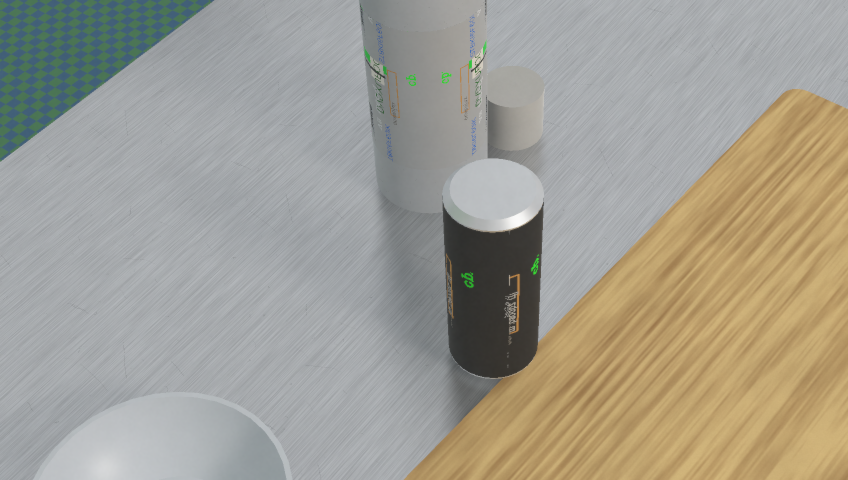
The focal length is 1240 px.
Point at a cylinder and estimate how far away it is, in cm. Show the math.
Location: (514, 107)
Edges: (515, 66), (515, 150)
Size in the image = 150 − 66 = 84 px
Actual size ≈ 5.8 cm
Depth = focal length × actual size / size in the image = 1240 × 5.8 / 84 = 85.6 cm
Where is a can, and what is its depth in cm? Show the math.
Location: (493, 266)
Edges: (445, 268), (540, 268)
Size in the image = 540 − 445 = 95 px
Actual size ≈ 5.1 cm
Depth = focal length × actual size / size in the image = 1240 × 5.1 / 95 = 66.6 cm
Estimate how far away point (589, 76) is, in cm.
90.9
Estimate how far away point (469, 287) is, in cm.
66.8
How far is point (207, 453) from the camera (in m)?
0.686
